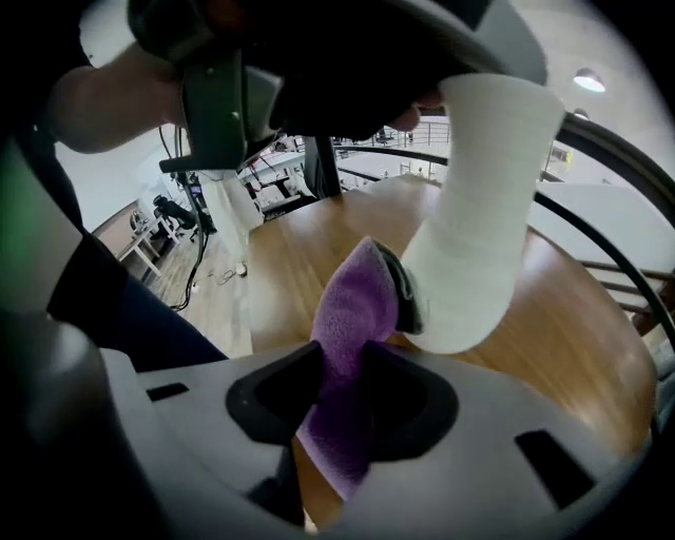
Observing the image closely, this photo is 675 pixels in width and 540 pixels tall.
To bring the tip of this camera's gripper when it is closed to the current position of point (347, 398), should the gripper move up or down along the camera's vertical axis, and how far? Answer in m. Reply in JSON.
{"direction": "down", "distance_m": 0.038}

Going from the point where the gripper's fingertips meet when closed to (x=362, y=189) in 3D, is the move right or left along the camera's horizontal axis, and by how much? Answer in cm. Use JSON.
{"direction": "right", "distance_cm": 7.6}

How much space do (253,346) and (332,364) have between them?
6.02 inches

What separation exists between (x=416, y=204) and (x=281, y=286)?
0.368 m

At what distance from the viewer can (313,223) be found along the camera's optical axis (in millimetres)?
383

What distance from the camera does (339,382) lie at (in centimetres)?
9.2

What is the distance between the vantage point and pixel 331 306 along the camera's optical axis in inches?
4.13

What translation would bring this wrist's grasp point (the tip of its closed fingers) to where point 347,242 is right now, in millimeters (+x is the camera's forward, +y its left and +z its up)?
(199, -19, 98)

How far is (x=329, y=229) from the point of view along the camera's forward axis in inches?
13.78

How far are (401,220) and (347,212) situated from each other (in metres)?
0.137

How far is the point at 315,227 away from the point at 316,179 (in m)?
0.706

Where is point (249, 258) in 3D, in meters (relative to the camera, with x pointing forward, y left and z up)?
(0.328, 0.206, 0.014)

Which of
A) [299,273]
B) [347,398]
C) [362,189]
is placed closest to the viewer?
[347,398]

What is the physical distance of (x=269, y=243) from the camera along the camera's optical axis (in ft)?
1.169

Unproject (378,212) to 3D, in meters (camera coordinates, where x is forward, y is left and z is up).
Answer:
(0.367, -0.089, 0.127)

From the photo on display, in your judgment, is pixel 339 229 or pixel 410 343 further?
pixel 339 229

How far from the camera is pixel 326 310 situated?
0.345ft

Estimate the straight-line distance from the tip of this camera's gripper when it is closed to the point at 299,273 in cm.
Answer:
17.9

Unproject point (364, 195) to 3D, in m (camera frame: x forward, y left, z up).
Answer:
(0.449, -0.069, 0.208)

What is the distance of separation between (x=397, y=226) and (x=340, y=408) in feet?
1.028

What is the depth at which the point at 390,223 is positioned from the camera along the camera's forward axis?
0.328 meters

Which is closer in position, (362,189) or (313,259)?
(313,259)

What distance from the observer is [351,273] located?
0.365 feet

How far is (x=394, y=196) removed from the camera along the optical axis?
0.416m

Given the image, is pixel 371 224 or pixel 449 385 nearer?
pixel 449 385

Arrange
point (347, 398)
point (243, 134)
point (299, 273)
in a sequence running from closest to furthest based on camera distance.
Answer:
point (243, 134) → point (347, 398) → point (299, 273)
